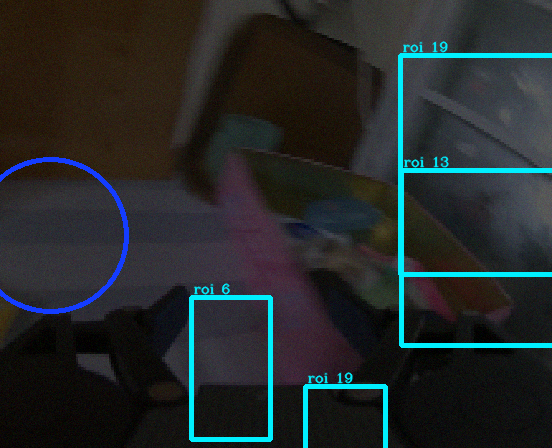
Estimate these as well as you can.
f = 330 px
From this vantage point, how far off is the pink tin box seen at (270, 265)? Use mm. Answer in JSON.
{"answer_mm": 279}
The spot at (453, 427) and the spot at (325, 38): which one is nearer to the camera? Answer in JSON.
{"answer": "spot at (453, 427)"}
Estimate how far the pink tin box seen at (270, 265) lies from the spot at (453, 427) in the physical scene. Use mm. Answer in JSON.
{"answer_mm": 236}
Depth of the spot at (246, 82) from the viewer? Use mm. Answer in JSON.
{"answer_mm": 449}
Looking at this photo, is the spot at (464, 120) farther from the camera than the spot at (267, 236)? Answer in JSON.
{"answer": true}
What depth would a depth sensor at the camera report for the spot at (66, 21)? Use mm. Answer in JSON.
{"answer_mm": 280}
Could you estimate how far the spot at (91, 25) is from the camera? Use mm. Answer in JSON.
{"answer_mm": 302}
